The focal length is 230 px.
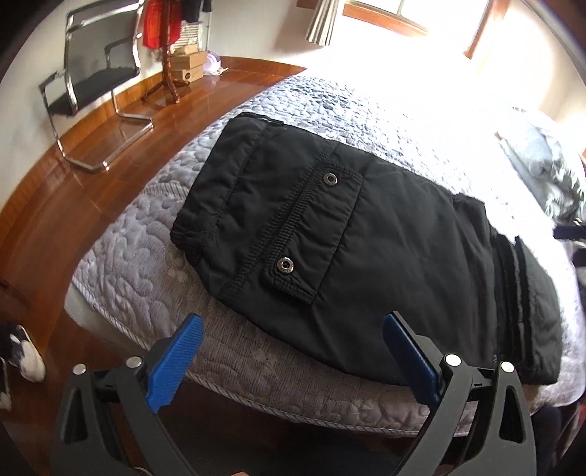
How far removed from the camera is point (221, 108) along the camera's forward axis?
1.235 m

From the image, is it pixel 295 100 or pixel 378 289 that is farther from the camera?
pixel 295 100

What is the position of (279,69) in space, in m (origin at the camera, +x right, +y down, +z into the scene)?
(-0.120, -1.685, 1.610)

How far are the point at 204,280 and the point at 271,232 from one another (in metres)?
0.057

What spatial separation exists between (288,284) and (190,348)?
0.074 meters

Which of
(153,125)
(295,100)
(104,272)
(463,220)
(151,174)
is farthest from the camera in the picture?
(153,125)

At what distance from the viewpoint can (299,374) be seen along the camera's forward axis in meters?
0.146

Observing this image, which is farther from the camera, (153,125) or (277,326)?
(153,125)

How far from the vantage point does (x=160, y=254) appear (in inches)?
6.64

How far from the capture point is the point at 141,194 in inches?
8.71

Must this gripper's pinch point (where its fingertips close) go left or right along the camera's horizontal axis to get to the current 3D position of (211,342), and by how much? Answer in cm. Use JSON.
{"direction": "left", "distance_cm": 5.8}

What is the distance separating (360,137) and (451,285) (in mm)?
282

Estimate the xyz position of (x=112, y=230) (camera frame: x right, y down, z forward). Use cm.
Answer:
(-19.3, -2.1, 18.5)

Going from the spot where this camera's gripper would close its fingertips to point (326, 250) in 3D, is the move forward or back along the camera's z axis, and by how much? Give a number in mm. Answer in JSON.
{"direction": "forward", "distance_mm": 25}

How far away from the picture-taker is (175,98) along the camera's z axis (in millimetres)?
1184

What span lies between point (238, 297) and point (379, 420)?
0.514ft

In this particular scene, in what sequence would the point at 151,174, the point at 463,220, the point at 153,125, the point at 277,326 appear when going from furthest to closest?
the point at 153,125 → the point at 151,174 → the point at 463,220 → the point at 277,326

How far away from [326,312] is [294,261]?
1.58 inches

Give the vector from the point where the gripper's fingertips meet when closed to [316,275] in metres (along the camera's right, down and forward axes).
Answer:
(0.017, -0.017, 0.019)

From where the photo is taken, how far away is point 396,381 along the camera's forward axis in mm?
129

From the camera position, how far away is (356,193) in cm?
17.3

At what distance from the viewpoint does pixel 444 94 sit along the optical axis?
1250 mm

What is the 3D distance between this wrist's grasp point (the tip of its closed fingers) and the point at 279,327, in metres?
0.017

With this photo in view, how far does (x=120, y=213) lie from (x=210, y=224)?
915mm

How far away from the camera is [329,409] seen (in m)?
0.140

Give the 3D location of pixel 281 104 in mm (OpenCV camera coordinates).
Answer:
(-20, -278, 367)

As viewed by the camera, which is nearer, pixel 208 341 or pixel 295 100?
pixel 208 341
